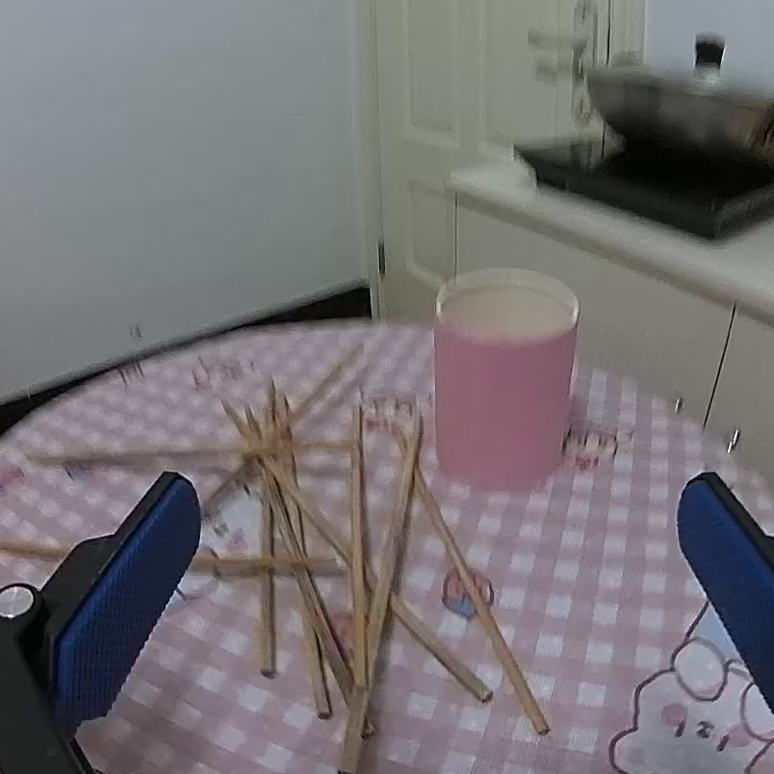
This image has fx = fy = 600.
Query: So to get the steel pot near <704, 112> to the pink cylindrical holder near <495, 447>, are we moving it closer to the camera or farther from the camera?
Result: closer
Query: Should the steel pot near <704, 112> be moved right or left so that it lands in the horizontal middle of the photo?
Result: left
Query: Hey, quick question: would the pink cylindrical holder near <495, 447> be narrow enough for the gripper if the fingers open to 31 mm?
Result: nope
Query: Image-space vertical direction needed to move the pink cylindrical holder near <495, 447> onto the steel pot near <704, 112>: up or down?
Result: up
